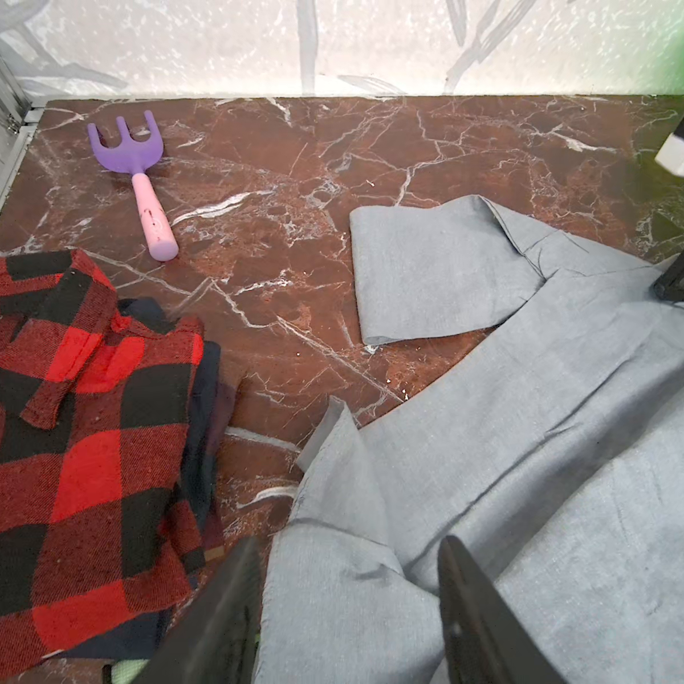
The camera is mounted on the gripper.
Operator: In this photo, is the gripper on the right or the left side of the red-and-black plaid shirt at column 0, row 525?
Robot: right
Operator: Must the gripper travel right to line up horizontally with the pink handle, which stays where it is?
Robot: No
Operator: Moving the pink handle toward the red-and-black plaid shirt at column 0, row 525: up or down, as seen in the picture?
Robot: down
Operator: The pink handle is fixed. To meet it, should the red-and-black plaid shirt at column 0, row 525 go farther from the camera or closer to the camera? Reply with one of those two words.
Robot: farther
Operator: Which sideways move, left or right, gets the gripper away from the grey shirt at column 654, row 454?
Robot: left
Operator: Relative to where the red-and-black plaid shirt at column 0, row 525 is, is the grey shirt at column 654, row 454 farther from the lens or closer to it?
Robot: farther
Operator: On the screen, to get to the pink handle, which vertical direction does the grey shirt at column 654, row 454 need to take?
Robot: up
